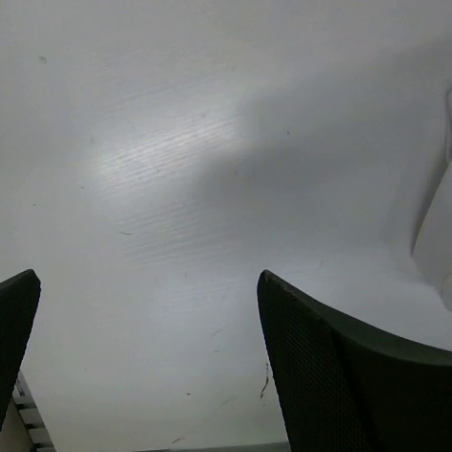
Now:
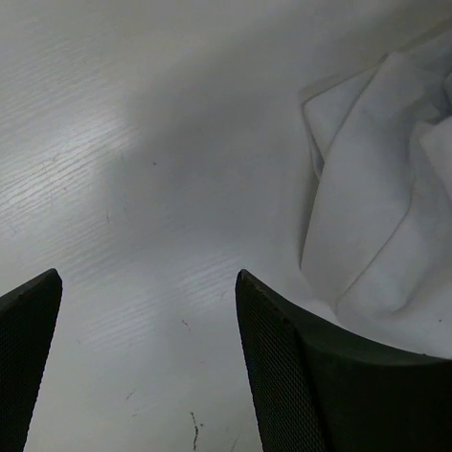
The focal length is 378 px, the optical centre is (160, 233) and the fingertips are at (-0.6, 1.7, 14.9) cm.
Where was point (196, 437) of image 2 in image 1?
[265, 386]
